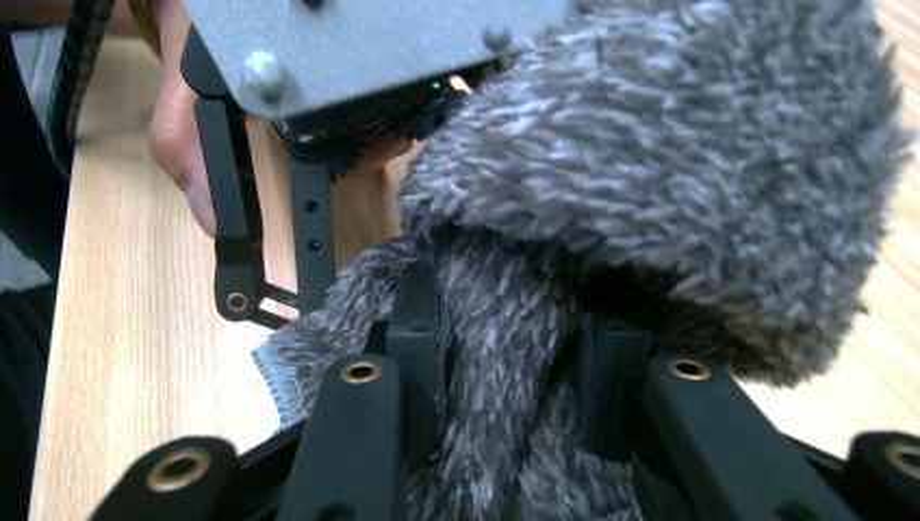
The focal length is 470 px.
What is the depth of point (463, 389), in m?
0.076
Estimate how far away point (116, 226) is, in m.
0.206
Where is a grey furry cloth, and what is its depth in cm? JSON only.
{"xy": [675, 146], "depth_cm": 6.5}
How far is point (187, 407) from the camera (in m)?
0.165
